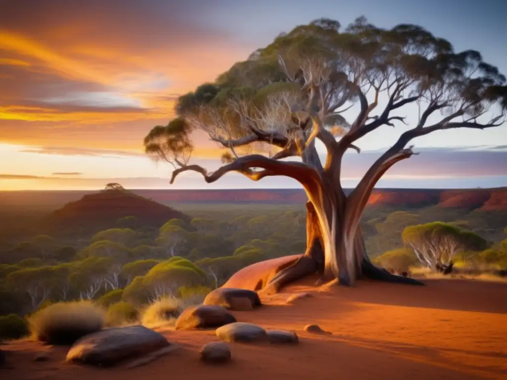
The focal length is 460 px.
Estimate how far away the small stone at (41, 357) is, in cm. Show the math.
Edge pixels: (34, 359), (49, 356)
Real span ≈ 19.3 cm
Span in pixels = √((49 − 34)² + (359 − 356)²) = 15 px
Distance = focal length × real span / span in pixels = 460 × 19.3 / 15 = 591.9 cm
